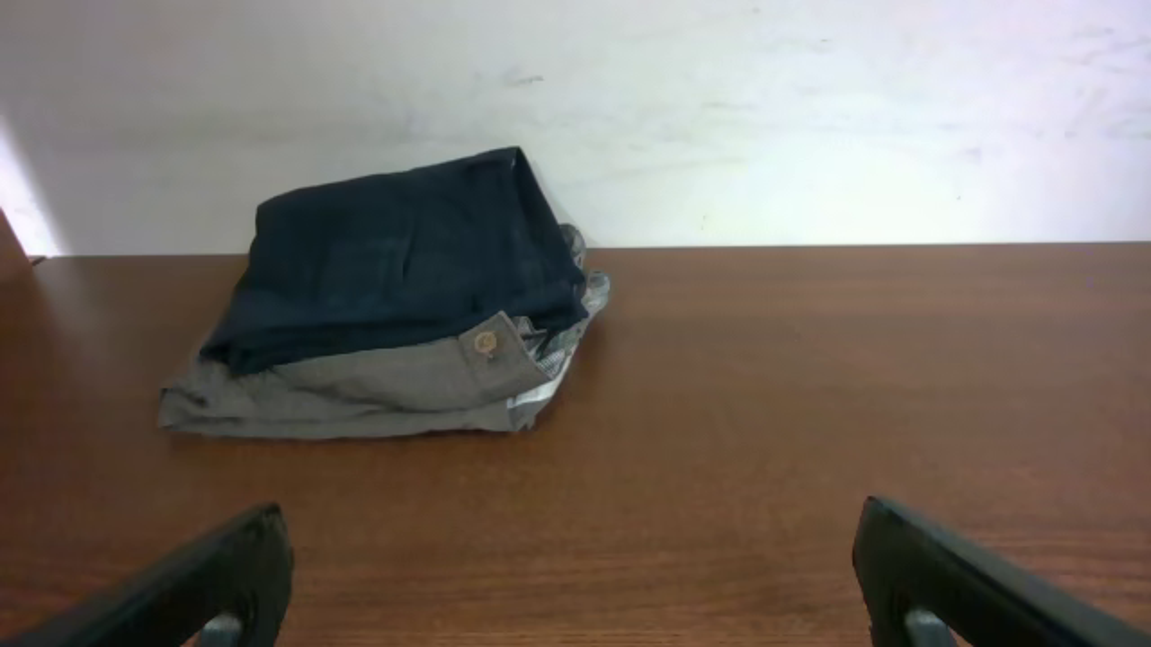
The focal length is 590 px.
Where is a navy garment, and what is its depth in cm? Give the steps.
Pixel: (392, 254)
Edge pixels: (239, 280), (559, 235)
Span in the image = √((559 − 239)² + (280 − 235)²) = 323 px
Physical span ≈ 24.5 cm
Distance = focal length × physical span ÷ span in the image = 590 × 24.5 ÷ 323 = 44.8 cm
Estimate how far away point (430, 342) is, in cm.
36.5
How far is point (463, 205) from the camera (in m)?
0.511
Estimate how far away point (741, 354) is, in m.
0.444
